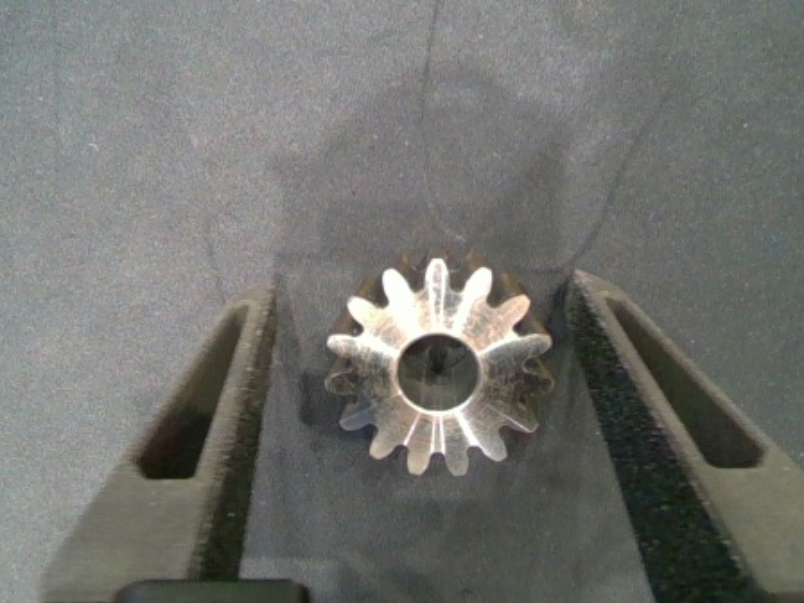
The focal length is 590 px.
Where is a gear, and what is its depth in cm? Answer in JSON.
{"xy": [442, 374], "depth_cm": 11.7}
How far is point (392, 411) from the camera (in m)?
0.11
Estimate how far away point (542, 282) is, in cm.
12.4
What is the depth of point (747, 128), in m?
0.11
